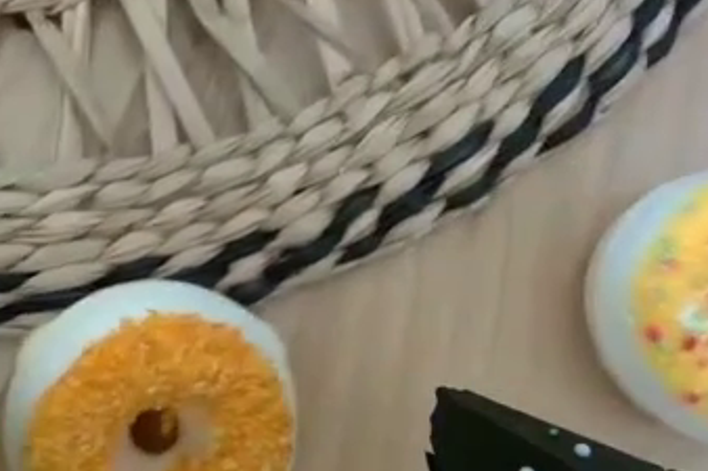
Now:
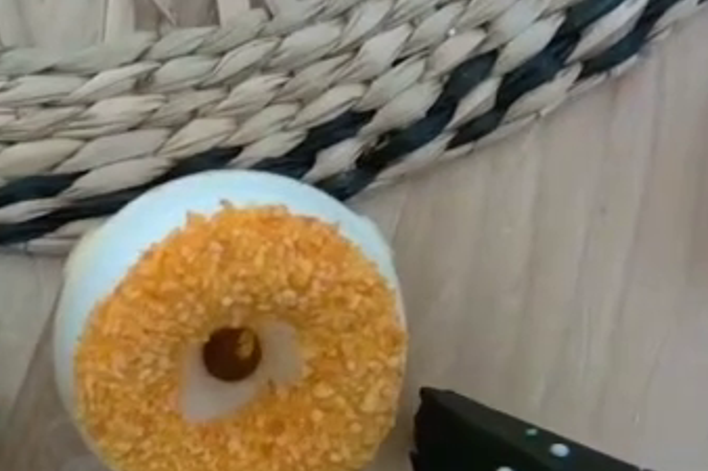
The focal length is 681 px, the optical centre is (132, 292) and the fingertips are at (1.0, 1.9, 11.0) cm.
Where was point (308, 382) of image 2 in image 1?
[216, 456]
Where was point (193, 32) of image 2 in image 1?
[130, 161]
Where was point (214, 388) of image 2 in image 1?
[139, 460]
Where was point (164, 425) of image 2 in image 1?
out of view
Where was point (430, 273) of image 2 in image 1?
[321, 366]
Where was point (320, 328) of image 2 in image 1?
[225, 413]
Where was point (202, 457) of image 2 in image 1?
out of view
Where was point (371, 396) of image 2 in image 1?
[266, 468]
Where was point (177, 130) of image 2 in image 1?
[114, 241]
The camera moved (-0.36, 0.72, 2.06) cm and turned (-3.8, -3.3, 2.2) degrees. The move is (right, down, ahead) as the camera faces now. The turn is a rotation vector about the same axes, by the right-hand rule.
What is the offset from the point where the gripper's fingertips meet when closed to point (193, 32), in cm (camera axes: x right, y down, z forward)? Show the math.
Same point in image 1: (130, 161)
Lens distortion: small
With the camera's turn undone = (130, 161) rotated by (3.8, 3.3, -2.2) degrees = (164, 113)
Parallax in y = 113 - 32 = 81 px
Pixels from centre = 113 - 292 = -179 px
Depth = (focal length · move down - pixels from centre · move ahead) / parallax = (681 · 0.72 - (-179) · 2.06) / 81 = (490.32 - (-368.74)) / 81 = 859.06 / 81 = 10.6 cm
Right of the camera = (x - centre x) · depth / focal length = (193 - 132) · 10.6 / 681 = 0.9 cm
Down from the camera = (y - centre y) · depth / focal length = (32 - 292) · 10.6 / 681 = -4.0 cm
From the fingertips = (right, down, depth) - fingertips = (0.9, -4.0, 10.6) - (1.0, 1.9, 11.0) = (-0.1, -5.9, -0.4) cm
Is that point where the fingertips would close? no
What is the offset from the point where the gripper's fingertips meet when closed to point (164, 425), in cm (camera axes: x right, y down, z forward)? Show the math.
Same point in image 1: out of view, so can't triangulate
Estimated depth ≈ 9.2 cm
Right of the camera = (x - centre x) · depth / focal length = (164 - 132) · 9.2 / 681 = 0.4 cm
Down from the camera = (y - centre y) · depth / focal length = (425 - 292) · 9.2 / 681 = 1.8 cm
From the fingertips = (right, down, depth) - fingertips = (0.4, 1.8, 9.2) - (1.0, 1.9, 11.0) = (-0.6, -0.1, -1.8) cm
Is that point where the fingertips would close? yes
